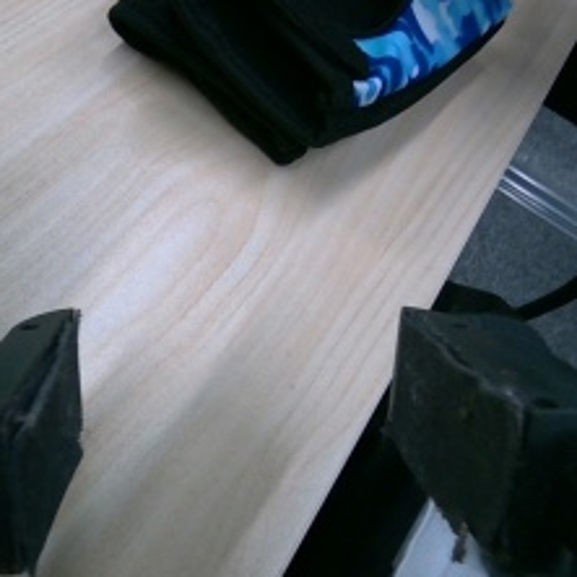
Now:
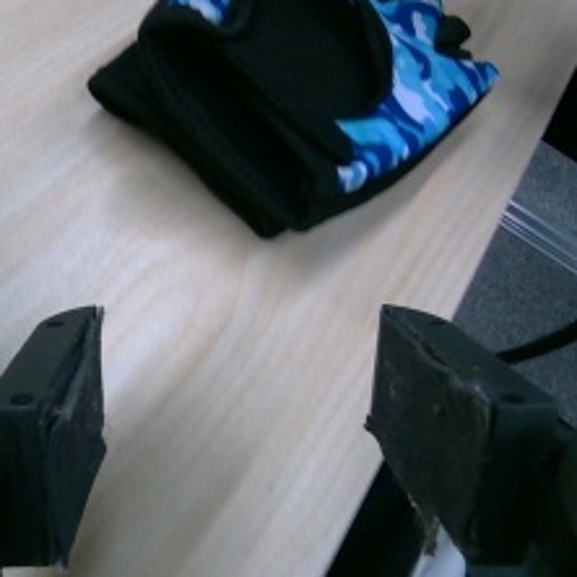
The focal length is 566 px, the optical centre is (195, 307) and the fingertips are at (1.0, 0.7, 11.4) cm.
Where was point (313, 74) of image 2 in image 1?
[327, 0]
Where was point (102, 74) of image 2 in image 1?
[123, 3]
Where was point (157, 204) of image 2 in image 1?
[177, 129]
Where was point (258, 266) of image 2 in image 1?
[277, 185]
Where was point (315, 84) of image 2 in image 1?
[331, 1]
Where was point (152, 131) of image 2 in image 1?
[170, 62]
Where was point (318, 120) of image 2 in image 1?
[334, 35]
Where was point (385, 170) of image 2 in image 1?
[399, 86]
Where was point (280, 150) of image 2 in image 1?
[296, 72]
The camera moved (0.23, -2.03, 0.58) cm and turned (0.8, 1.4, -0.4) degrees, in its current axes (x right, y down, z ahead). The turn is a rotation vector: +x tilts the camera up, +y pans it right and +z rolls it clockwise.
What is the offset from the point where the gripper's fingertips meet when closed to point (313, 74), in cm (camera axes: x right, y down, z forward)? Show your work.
Match in image 1: (327, 0)
Lens distortion: small
With the camera's turn undone = (327, 0) rotated by (-0.8, -1.4, 0.4) degrees = (314, 13)
Parallax in y = 13 − 74 = -61 px
Pixels from centre = 13 − 307 = -294 px
Depth = (focal length × move down − pixels from centre × move ahead) / parallax = (566 × (-2.03) − (-294) × 0.58) / (-61) = (-1148.98 − (-170.52)) / (-61) = -978.46 / (-61) = 16.0 cm
Right of the camera = (x − centre x) × depth / focal length = (313 − 195) × 16.0 / 566 = 3.3 cm
Down from the camera = (y − centre y) × depth / focal length = (74 − 307) × 16.0 / 566 = -6.6 cm
Offset = (right, down, depth) − fingertips = (3.3, -6.6, 16.0) − (1.0, 0.7, 11.4) = (2.3, -7.3, 4.6) cm
If I closed now, would that point be between the fingertips? no
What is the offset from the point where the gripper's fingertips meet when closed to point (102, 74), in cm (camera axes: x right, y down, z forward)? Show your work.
Match in image 1: (123, 3)
Lens distortion: small
With the camera's turn undone = (123, 3) rotated by (-0.8, -1.4, 0.4) degrees = (112, 12)
Parallax in y = 12 − 74 = -62 px
Pixels from centre = 12 − 307 = -295 px
Depth = (focal length × move down − pixels from centre × move ahead) / parallax = (566 × (-2.03) − (-295) × 0.58) / (-62) = (-1148.98 − (-171.1)) / (-62) = -977.88 / (-62) = 15.8 cm
Right of the camera = (x − centre x) × depth / focal length = (102 − 195) × 15.8 / 566 = -2.6 cm
Down from the camera = (y − centre y) × depth / focal length = (74 − 307) × 15.8 / 566 = -6.5 cm
Offset = (right, down, depth) − fingertips = (-2.6, -6.5, 15.8) − (1.0, 0.7, 11.4) = (-3.6, -7.2, 4.4) cm
If I closed now, would that point be between the fingertips? no
